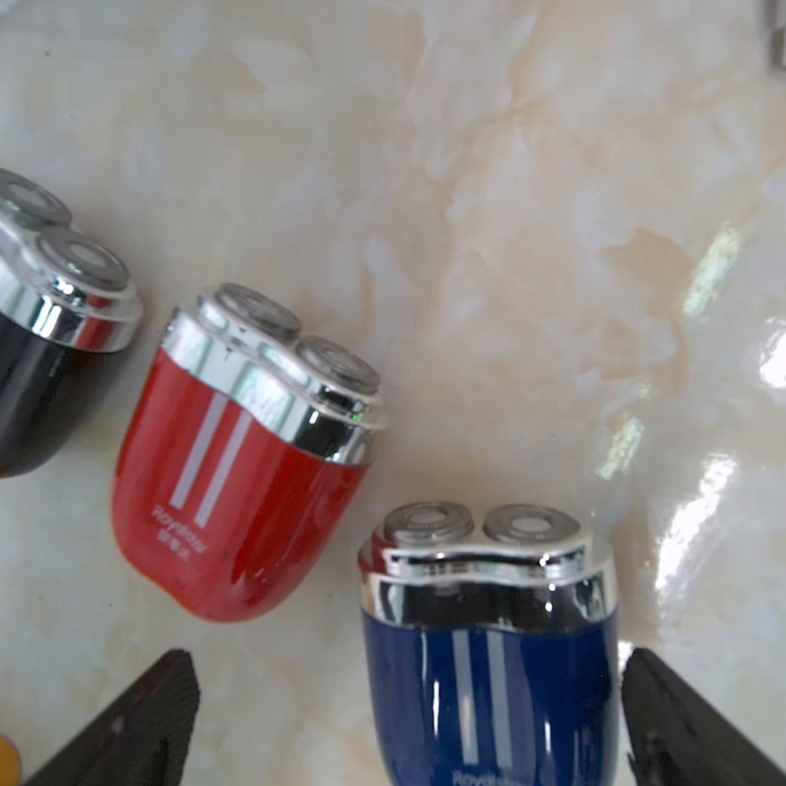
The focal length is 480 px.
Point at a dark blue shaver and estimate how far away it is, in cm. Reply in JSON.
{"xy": [491, 607], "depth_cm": 9.4}
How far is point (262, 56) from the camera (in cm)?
12.5
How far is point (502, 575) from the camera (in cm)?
9.4
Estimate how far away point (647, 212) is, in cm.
11.1
